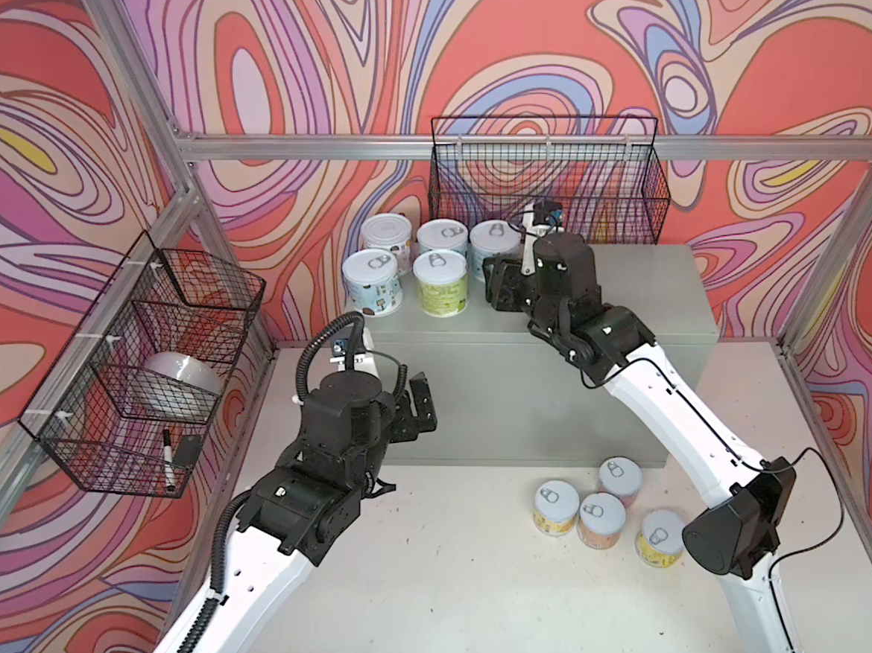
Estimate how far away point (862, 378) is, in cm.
103.0
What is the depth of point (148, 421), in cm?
76.5
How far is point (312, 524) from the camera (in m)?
0.47
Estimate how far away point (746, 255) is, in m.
1.13
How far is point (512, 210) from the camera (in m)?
1.04
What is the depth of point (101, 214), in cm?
76.3
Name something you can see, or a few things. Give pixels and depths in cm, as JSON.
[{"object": "white tape roll", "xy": [174, 383], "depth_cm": 70.7}, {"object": "pink can", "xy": [618, 475], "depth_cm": 95.3}]
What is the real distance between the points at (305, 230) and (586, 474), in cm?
71.5
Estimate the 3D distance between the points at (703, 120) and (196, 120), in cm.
83.9
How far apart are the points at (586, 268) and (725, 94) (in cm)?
53.1
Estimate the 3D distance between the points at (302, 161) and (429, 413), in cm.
59.4
